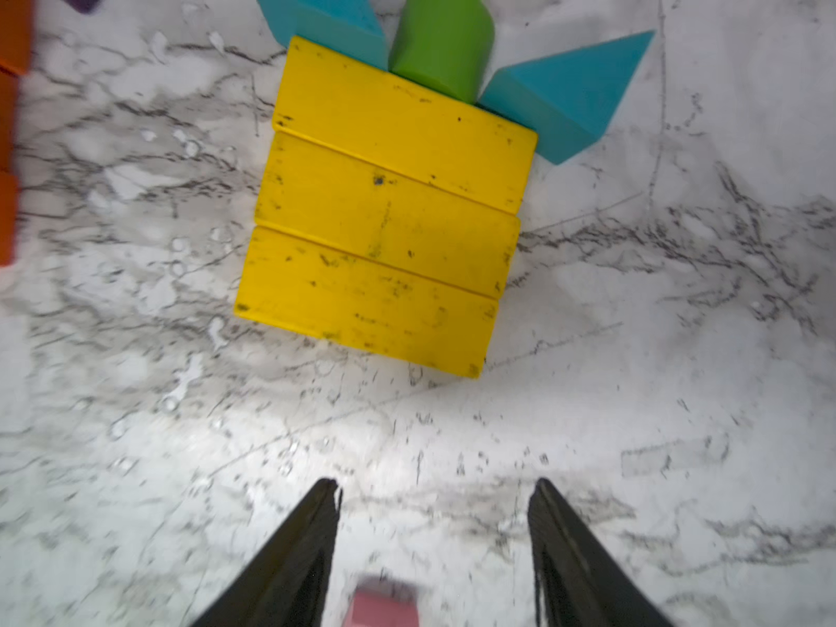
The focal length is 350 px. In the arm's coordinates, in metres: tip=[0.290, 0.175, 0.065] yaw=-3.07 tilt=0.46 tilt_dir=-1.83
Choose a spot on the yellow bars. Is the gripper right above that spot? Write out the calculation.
Yellow bars: at (382, 218)
Where the gripper would land: (418, 431)
Error right in the picture ≈ -0.015 m
Error up in the picture ≈ 0.078 m
Picture right, in the arm's axes = (cos(yaw), sin(yaw)) = (cos(-3.07), sin(-3.07)) = (-0.997, -0.072)
Picture up, in the arm's axes = (-sin(yaw), cos(yaw)) = (0.072, -0.997)
Move = error right * picture right + error up * picture up = -0.015 * (-0.997, -0.072) + 0.078 * (0.072, -0.997) = (0.021, -0.077) m
Target = tip + move = (0.290, 0.175) + (0.021, -0.077) = (0.311, 0.098) m
Distance to move = sqrt(0.021^2 + (-0.077)^2) = 0.080 m
Lined up (within 0.02 m)? 0.080 >= 0.02, so no
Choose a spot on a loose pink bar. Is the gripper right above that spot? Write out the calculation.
Loose pink bar: at (384, 604)
Where the gripper would land: (418, 431)
Error right in the picture ≈ -0.014 m
Error up in the picture ≈ -0.067 m
Picture right, in the arm's axes = (cos(yaw), sin(yaw)) = (cos(-3.07), sin(-3.07)) = (-0.997, -0.072)
Picture up, in the arm's axes = (-sin(yaw), cos(yaw)) = (0.072, -0.997)
Move = error right * picture right + error up * picture up = -0.014 * (-0.997, -0.072) + (-0.067) * (0.072, -0.997) = (0.009, 0.068) m
Target = tip + move = (0.290, 0.175) + (0.009, 0.068) = (0.299, 0.243) m
Distance to move = sqrt(0.009^2 + 0.068^2) = 0.069 m
Lined up (within 0.02 m)? 0.069 >= 0.02, so no
